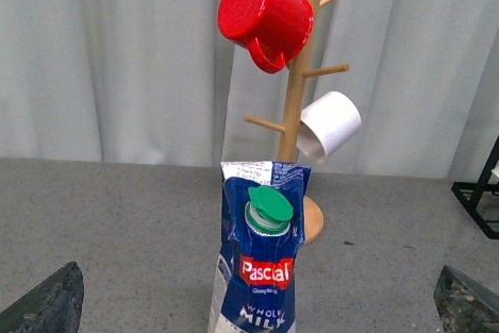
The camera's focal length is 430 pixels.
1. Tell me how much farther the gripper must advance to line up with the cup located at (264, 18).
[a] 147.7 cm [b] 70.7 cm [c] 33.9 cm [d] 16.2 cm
c
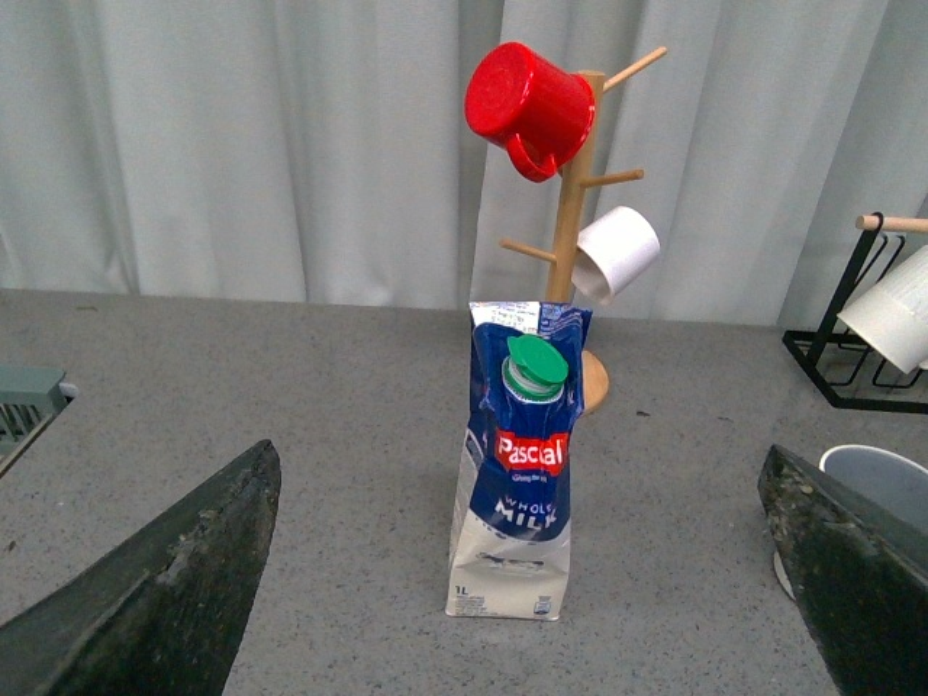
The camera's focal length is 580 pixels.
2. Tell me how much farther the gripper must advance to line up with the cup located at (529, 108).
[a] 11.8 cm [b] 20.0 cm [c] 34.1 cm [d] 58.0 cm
c
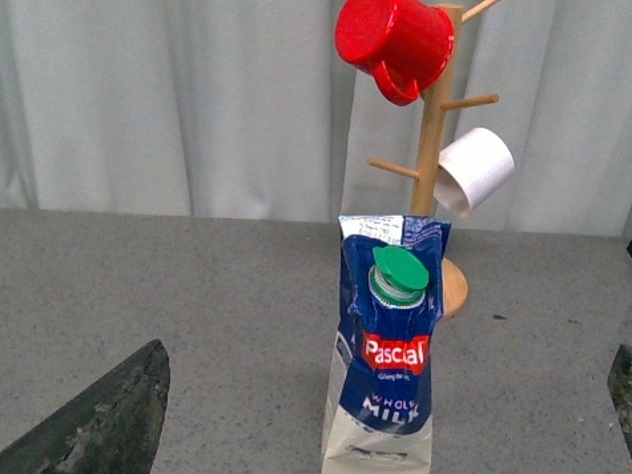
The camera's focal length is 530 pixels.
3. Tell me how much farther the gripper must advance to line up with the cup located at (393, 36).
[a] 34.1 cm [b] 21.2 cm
a
